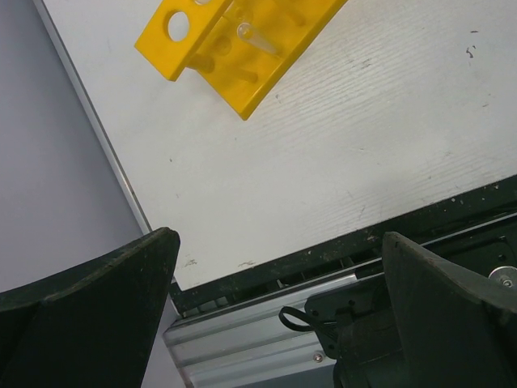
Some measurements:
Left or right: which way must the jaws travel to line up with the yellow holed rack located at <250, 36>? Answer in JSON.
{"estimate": "left"}
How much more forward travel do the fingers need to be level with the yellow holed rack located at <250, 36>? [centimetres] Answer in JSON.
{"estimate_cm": 16.3}
